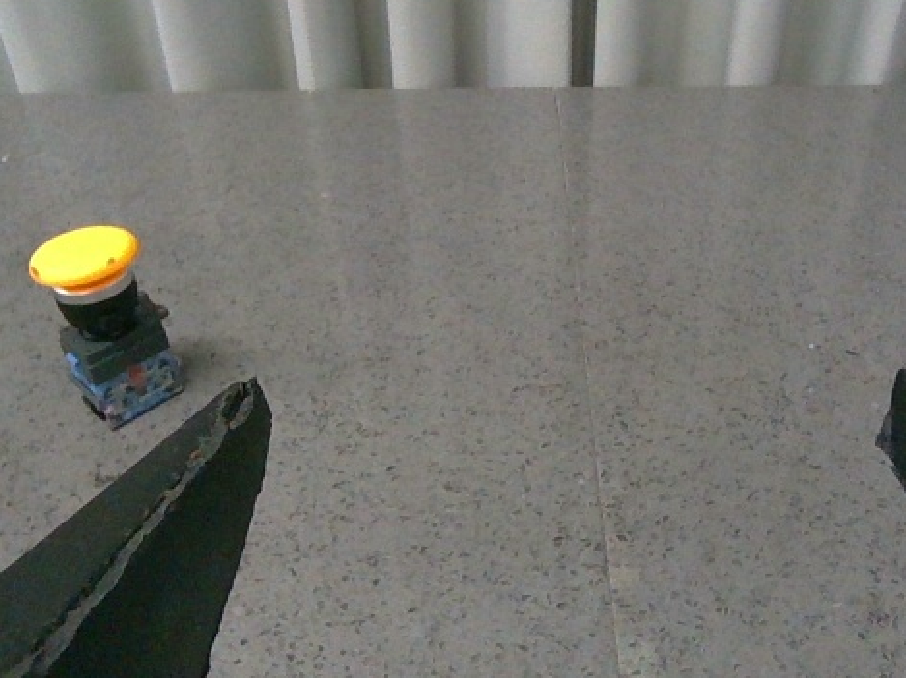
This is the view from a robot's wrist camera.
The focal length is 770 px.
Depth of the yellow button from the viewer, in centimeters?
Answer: 28.8
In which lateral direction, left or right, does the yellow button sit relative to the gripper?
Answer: left
